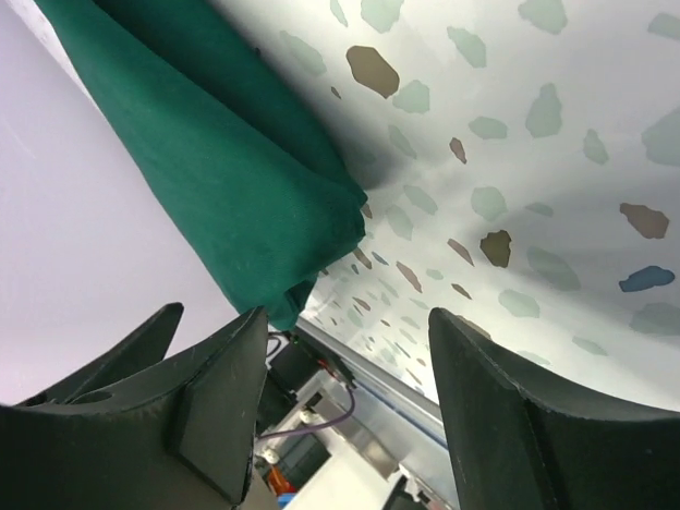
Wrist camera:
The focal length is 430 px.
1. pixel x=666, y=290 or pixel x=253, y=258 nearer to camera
Pixel x=666, y=290.
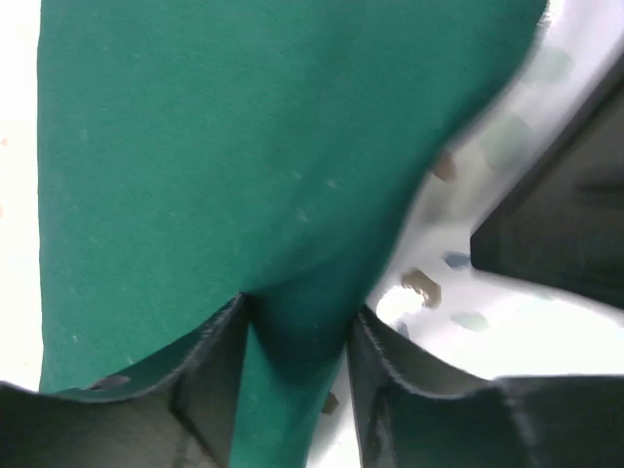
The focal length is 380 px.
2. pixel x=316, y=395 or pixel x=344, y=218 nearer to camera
Pixel x=344, y=218.
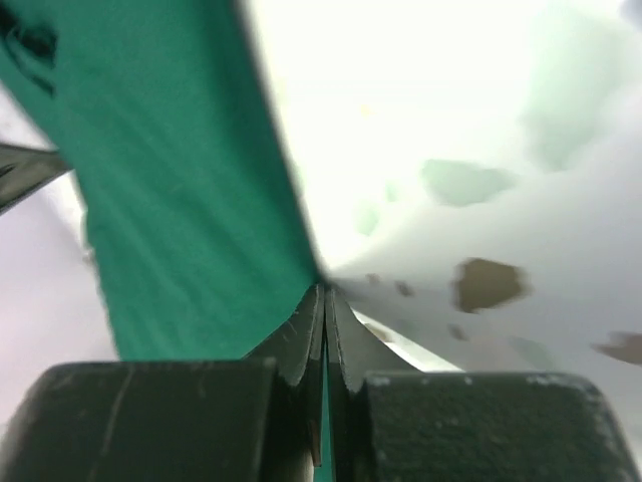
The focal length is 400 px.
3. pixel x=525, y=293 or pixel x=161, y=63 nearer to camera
Pixel x=525, y=293.
